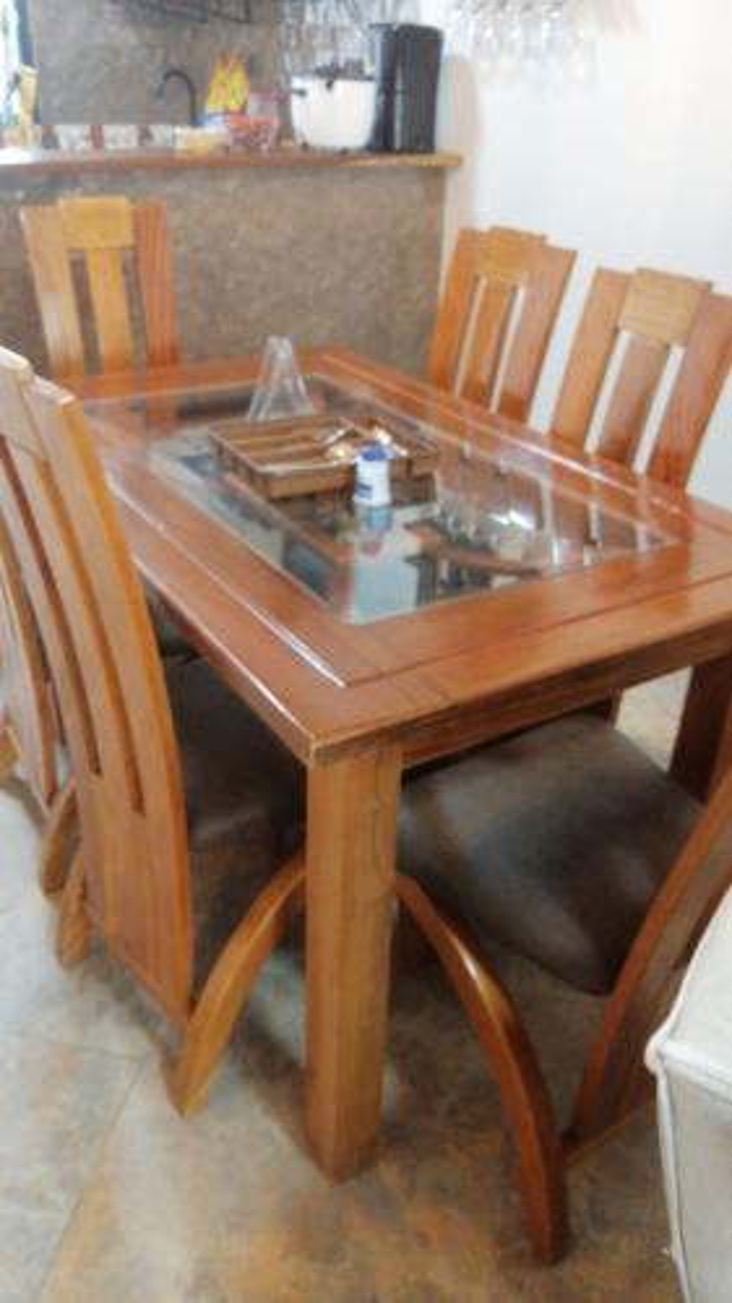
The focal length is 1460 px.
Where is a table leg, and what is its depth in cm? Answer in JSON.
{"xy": [347, 949], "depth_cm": 202.9}
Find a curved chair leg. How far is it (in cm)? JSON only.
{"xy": [504, 1069], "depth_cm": 214.0}
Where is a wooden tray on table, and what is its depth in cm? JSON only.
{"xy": [316, 452], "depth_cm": 256.5}
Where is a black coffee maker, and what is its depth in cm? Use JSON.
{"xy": [405, 87], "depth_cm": 379.9}
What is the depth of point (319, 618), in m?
2.055
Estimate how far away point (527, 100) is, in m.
3.640
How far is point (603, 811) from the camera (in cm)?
225.1
